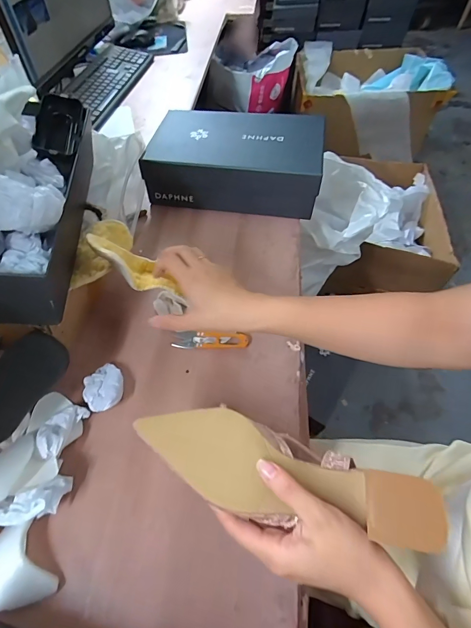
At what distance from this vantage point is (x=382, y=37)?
4.897 feet

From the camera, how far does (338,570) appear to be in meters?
0.288

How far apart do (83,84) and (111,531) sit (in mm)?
981

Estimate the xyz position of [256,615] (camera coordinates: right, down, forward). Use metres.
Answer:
(0.014, 0.256, 0.346)

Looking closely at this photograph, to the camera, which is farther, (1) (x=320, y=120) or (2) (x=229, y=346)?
(1) (x=320, y=120)

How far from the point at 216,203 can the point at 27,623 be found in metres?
0.577

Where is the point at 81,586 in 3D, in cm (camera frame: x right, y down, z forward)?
(-14.7, 25.1, 34.8)

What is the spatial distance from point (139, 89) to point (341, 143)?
2.869ft

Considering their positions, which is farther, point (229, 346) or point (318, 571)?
point (229, 346)

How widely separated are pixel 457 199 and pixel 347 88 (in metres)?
0.705

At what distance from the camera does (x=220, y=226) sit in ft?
2.003

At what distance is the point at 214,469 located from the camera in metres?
0.318

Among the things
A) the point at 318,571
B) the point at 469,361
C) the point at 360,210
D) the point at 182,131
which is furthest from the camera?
the point at 360,210

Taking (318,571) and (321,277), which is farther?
(321,277)

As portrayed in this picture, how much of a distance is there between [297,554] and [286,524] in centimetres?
2.7

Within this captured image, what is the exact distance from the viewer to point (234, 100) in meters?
1.274

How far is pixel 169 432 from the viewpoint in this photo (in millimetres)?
334

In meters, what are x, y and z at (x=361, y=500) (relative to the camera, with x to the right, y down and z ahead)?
(0.098, 0.147, 0.324)

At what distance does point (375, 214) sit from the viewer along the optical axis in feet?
2.499

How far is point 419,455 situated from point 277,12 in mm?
1645

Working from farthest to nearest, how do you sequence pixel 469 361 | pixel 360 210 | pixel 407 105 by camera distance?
pixel 407 105 > pixel 360 210 > pixel 469 361

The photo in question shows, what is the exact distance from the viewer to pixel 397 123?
1318 millimetres

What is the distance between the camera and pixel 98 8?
0.911m
